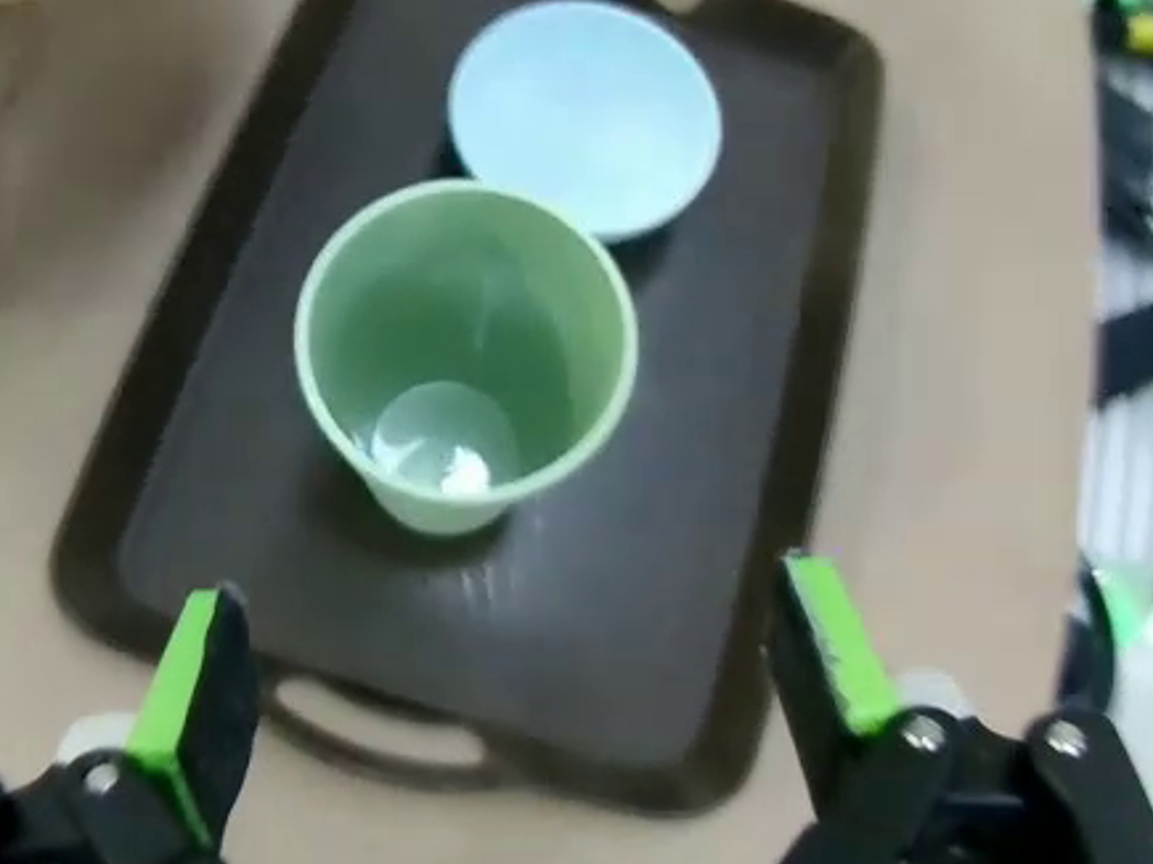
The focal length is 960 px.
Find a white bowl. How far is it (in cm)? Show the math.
Location: (584, 112)
Edges: (465, 50), (713, 171)
Size in pixels = sqrt((713 - 465)^2 + (171 - 50)^2) = 276 px
True size ≈ 11.5 cm
Depth = focal length * true size / size in pixels = 960 * 11.5 / 276 = 40.0 cm
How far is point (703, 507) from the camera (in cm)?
39.1
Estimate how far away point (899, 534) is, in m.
0.394
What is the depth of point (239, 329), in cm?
40.3
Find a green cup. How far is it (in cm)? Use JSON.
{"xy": [467, 337], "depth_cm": 34.5}
